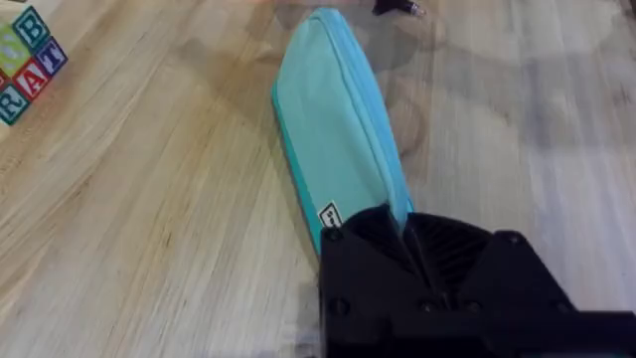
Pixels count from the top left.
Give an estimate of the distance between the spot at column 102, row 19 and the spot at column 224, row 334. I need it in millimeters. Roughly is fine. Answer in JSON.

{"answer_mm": 358}

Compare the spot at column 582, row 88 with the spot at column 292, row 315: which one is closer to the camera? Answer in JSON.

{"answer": "spot at column 292, row 315"}

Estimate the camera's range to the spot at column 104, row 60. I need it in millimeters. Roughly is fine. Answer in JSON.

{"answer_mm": 363}

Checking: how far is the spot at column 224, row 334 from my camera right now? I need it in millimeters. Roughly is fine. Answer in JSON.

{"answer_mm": 245}

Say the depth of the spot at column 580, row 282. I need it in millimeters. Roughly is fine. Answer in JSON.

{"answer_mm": 275}

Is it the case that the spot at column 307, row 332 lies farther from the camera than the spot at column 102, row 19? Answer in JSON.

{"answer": false}

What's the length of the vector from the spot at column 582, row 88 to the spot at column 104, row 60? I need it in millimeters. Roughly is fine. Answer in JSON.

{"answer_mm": 491}

